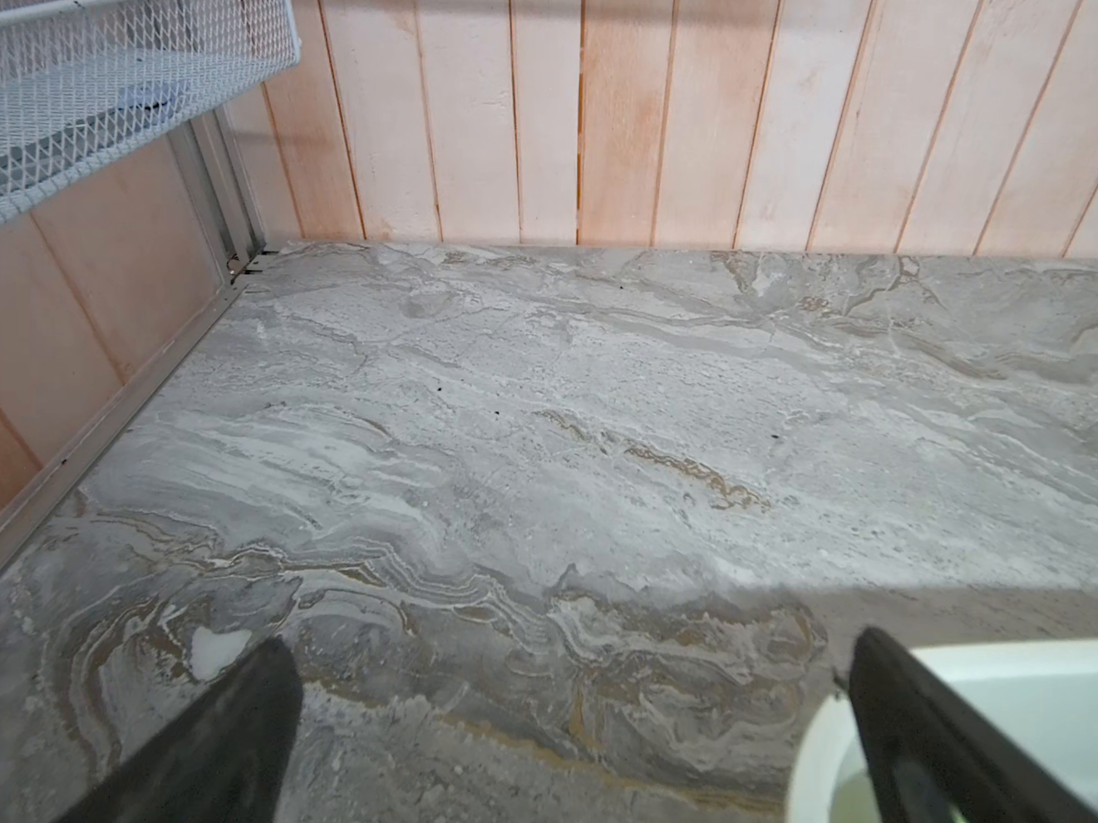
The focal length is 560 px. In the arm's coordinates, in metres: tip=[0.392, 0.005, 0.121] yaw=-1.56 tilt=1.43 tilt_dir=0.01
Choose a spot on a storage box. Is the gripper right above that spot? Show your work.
Storage box: at (1085, 660)
Where the gripper would land: below the picture
Error right in the picture ~ 0.125 m
Error up in the picture ~ 0.021 m
Picture right, in the arm's axes = (cos(yaw), sin(yaw)) = (cos(-1.56), sin(-1.56)) = (0.011, -1.000)
Picture up, in the arm's axes = (-sin(yaw), cos(yaw)) = (1.000, 0.011)
Move = error right * picture right + error up * picture up = 0.125 * (0.011, -1.000) + 0.021 * (1.000, 0.011) = (0.022, -0.125) m
New position = tip + move = (0.392, 0.005) + (0.022, -0.125) = (0.414, -0.120) m
Distance to move = sqrt(0.022**2 + (-0.125)**2) = 0.127 m
Lined up (within 0.02 m)? 0.127 >= 0.02, so no
